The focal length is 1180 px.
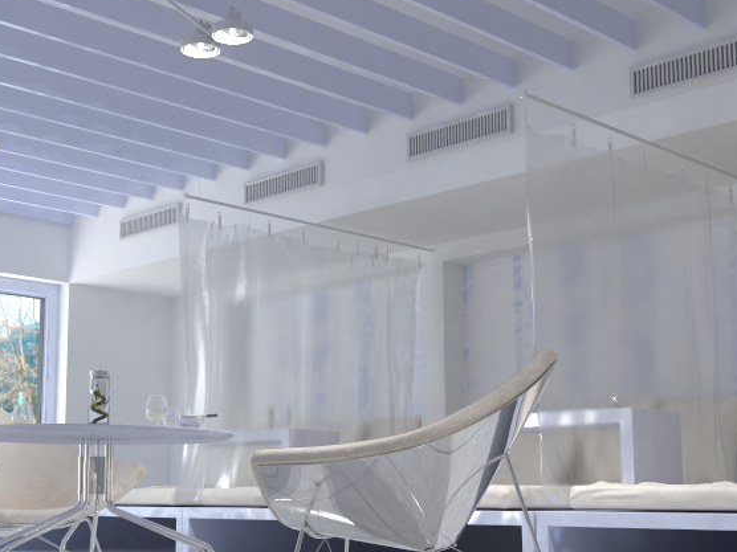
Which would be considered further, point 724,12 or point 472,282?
point 472,282

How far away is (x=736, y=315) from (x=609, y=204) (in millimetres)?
1179

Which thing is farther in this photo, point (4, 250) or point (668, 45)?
point (4, 250)

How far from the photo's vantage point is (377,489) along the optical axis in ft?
9.66

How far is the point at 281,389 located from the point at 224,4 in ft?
7.59

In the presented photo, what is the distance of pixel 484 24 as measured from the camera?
546 centimetres

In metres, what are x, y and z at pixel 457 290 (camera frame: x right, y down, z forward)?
(0.58, 0.10, 7.77)

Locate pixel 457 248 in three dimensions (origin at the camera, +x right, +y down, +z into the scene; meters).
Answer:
(0.57, -0.18, 7.63)

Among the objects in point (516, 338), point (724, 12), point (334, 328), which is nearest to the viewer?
point (724, 12)

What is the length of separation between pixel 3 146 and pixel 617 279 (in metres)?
3.91

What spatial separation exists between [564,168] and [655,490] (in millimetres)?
1439

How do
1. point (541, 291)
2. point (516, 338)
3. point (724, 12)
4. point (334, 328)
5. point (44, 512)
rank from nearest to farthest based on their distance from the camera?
point (44, 512)
point (541, 291)
point (724, 12)
point (334, 328)
point (516, 338)

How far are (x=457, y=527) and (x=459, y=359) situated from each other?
4.53 meters

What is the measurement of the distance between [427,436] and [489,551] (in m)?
4.45

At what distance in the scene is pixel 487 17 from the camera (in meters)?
5.48

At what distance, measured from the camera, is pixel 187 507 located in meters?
5.99

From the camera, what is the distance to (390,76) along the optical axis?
602 centimetres

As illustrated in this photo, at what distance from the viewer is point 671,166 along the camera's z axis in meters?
6.02

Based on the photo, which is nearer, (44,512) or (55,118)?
(44,512)

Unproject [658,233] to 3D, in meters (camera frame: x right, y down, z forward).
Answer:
(1.32, -0.19, 5.50)

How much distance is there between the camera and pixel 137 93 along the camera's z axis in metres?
6.16

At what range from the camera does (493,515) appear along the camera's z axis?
15.3 ft

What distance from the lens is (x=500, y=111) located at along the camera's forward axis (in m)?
6.22
